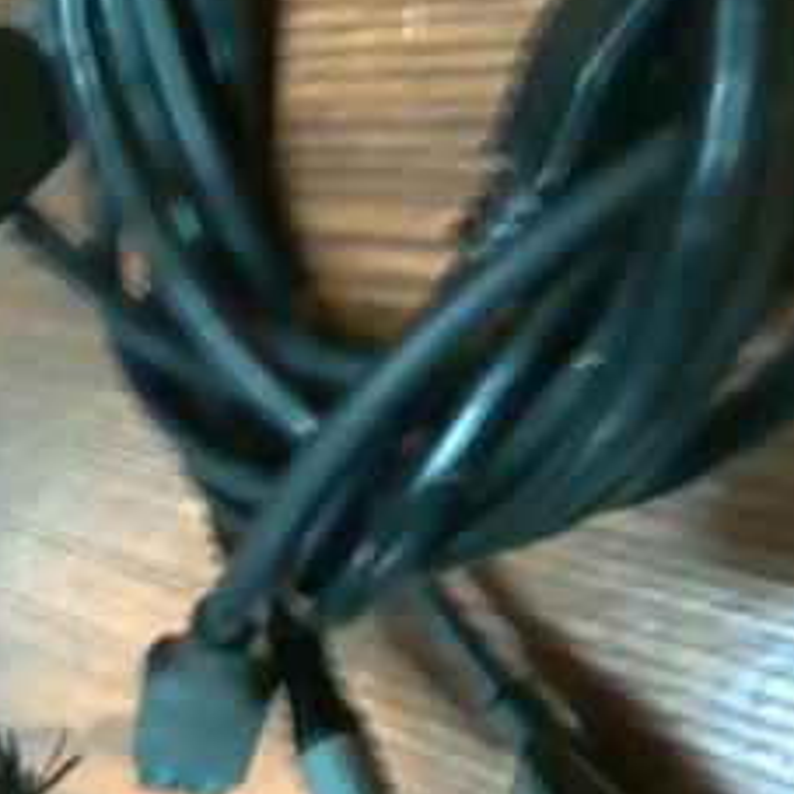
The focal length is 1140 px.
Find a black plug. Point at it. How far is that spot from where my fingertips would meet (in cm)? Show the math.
Where the fingertips would meet: pixel (279, 788), depth ~ 9.5 cm
Black plug: pixel (208, 680), depth ~ 12.7 cm
Forward = object depth - fingertip depth = 12.7 - 9.5 = 3.2 cm
Right of the fingertips ~ -0.8 cm
Down from the fingertips ~ 0.0 cm
Distance = sqrt(forward**2 + right**2 + down**2) = sqrt(3.2**2 + (-0.8)**2 + 0.0**2) = 3.3 cm
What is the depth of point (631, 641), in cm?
11.9
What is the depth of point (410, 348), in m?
0.099
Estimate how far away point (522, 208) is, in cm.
10.0
